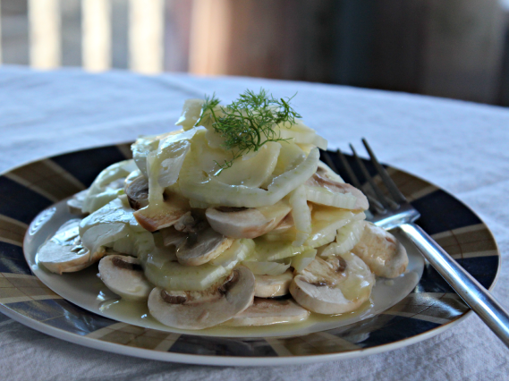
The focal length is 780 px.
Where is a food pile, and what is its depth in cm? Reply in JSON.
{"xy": [227, 224], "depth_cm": 29.2}
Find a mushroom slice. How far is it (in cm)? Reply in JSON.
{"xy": [204, 302], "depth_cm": 29.1}
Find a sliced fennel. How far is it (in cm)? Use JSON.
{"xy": [241, 193], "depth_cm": 29.8}
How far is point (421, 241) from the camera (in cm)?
33.3
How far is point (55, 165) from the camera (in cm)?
40.4
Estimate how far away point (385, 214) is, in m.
0.373
